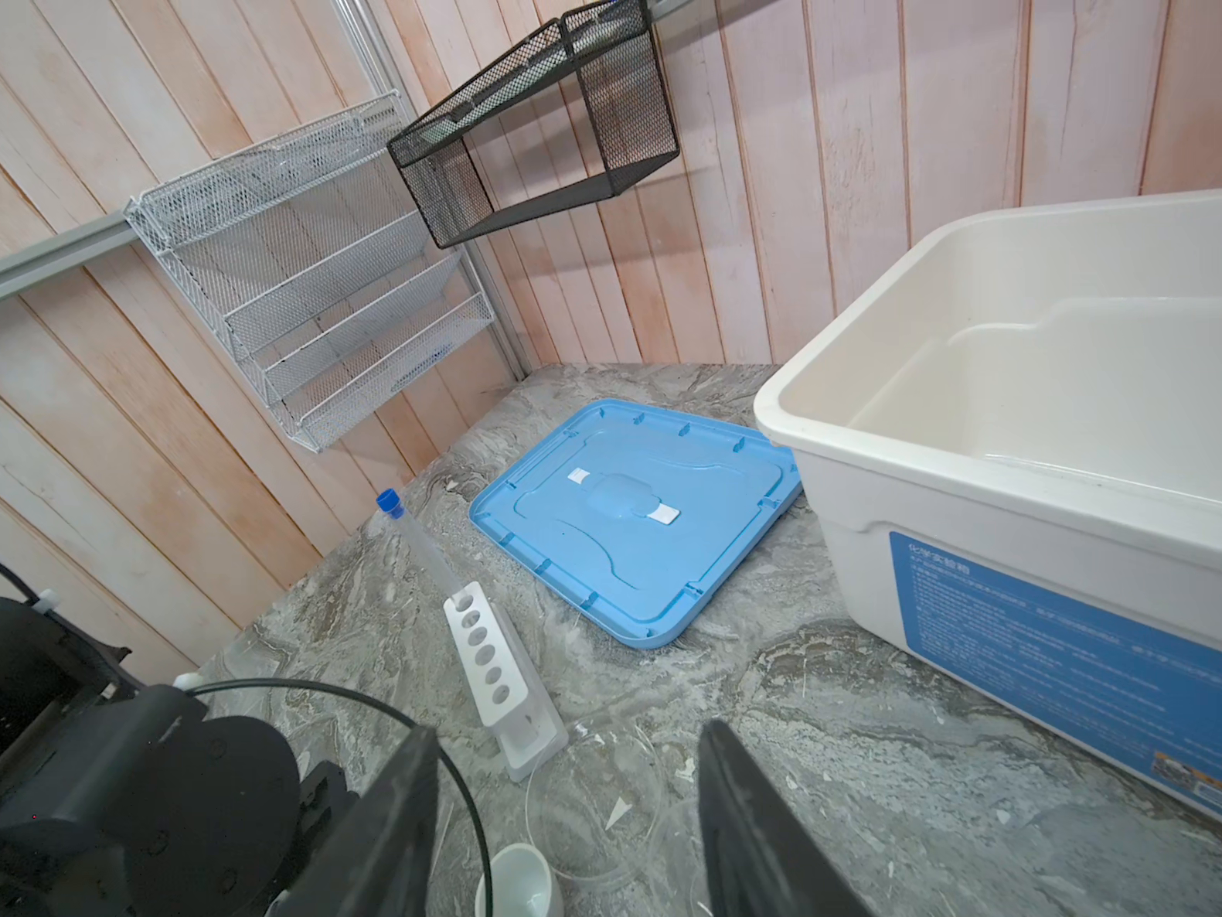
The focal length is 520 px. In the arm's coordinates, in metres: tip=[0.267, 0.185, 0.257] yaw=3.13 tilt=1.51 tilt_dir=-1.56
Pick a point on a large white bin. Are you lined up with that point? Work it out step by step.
Large white bin: at (1058, 420)
Spot straight below the gripper: below the image
Gap right in the image ≈ 0.289 m
Gap up in the image ≈ 0.257 m
Image right, in the arm's axes = (cos(yaw), sin(yaw)) = (cos(3.13), sin(3.13)) = (-1.000, 0.012)
Image up, in the arm's axes = (-sin(yaw), cos(yaw)) = (-0.012, -1.000)
Move = gap right × image right + gap up × image up = 0.289 × (-1.000, 0.012) + 0.257 × (-0.012, -1.000) = (-0.292, -0.254) m
New position = tip + move = (0.267, 0.185) + (-0.292, -0.254) = (-0.025, -0.069) m
Length of the move = √((-0.292)² + (-0.254)²) = 0.387 m
Lined up (within 0.02 m)? 0.387 ≥ 0.02, so no
